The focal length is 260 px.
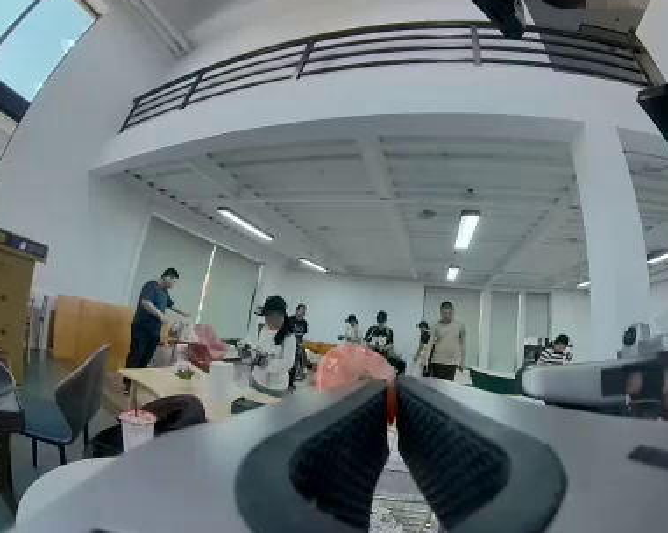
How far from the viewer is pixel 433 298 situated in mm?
5664

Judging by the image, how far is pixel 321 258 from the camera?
5654 mm

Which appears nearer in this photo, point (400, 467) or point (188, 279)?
point (400, 467)

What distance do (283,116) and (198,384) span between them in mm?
2037

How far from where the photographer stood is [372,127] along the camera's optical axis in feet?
5.016

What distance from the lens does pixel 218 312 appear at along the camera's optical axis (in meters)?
5.607

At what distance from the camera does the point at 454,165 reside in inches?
80.58

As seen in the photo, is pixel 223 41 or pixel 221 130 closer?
pixel 221 130

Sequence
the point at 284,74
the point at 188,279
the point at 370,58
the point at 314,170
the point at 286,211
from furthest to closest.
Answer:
the point at 188,279 → the point at 286,211 → the point at 314,170 → the point at 284,74 → the point at 370,58

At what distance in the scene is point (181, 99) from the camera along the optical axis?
2711mm

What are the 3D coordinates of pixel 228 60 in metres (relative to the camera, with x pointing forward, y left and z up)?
(2.499, 1.311, 2.312)

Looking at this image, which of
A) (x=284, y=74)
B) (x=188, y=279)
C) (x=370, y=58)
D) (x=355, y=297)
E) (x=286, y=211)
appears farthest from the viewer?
(x=355, y=297)

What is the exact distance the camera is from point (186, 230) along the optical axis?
472.9 centimetres

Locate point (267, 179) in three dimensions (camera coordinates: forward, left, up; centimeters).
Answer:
(309.0, 82.3, 102.9)

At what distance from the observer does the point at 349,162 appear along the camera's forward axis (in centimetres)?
237.2

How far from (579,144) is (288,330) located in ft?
8.296

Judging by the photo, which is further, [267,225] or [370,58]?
[267,225]

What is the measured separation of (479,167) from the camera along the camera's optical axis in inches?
77.91

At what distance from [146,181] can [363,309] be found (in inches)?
186.91

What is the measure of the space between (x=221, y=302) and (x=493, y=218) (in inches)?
213.53

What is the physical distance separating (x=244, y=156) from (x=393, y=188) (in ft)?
5.265

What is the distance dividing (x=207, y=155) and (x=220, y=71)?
41.68 inches

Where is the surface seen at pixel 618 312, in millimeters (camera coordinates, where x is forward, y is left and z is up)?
(749, -1216, -242)
